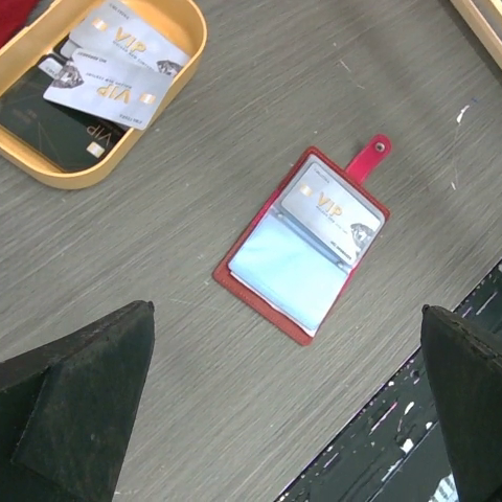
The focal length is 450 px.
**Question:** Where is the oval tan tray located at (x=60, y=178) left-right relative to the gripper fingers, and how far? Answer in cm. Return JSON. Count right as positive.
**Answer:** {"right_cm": -16}

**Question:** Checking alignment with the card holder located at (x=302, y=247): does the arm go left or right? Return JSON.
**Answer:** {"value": "right"}

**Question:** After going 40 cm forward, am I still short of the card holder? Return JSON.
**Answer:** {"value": false}

